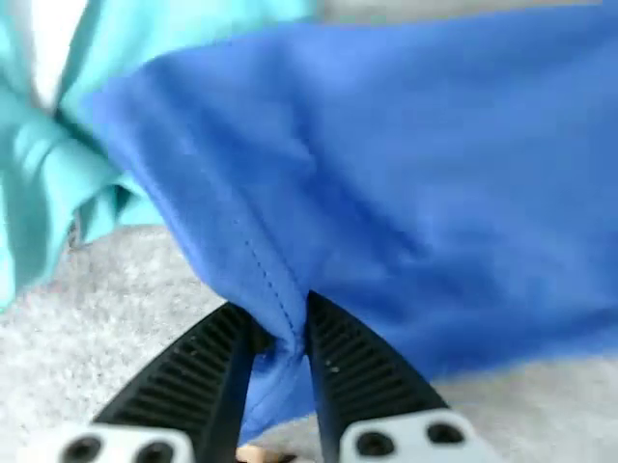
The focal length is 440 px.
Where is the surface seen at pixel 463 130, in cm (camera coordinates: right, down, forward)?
(5.7, -3.3, 15.1)

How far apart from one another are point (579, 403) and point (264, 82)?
9.22 inches

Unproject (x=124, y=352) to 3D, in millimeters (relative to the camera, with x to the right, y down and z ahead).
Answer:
(-82, 60, 208)

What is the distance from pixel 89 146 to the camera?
0.509ft

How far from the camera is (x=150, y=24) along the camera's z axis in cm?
14.1

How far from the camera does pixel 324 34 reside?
13.8 centimetres

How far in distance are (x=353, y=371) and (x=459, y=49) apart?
105mm

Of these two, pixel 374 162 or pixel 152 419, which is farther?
pixel 374 162

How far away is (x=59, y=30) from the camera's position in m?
0.133

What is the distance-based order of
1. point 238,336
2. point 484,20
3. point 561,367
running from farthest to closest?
1. point 561,367
2. point 484,20
3. point 238,336

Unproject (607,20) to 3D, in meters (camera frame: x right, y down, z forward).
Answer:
(0.097, -0.065, 0.137)

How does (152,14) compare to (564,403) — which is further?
(564,403)

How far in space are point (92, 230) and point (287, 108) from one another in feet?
0.281

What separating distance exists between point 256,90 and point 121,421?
102 millimetres

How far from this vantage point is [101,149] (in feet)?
0.513

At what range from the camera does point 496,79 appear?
144mm

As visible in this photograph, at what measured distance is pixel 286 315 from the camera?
0.414 ft

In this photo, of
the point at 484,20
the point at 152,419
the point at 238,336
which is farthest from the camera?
the point at 484,20

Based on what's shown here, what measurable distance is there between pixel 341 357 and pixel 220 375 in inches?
1.05

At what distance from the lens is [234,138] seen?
0.143 m

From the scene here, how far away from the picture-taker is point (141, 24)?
14.0 cm

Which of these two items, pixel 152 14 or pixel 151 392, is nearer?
pixel 151 392

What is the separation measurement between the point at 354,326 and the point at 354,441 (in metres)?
0.038
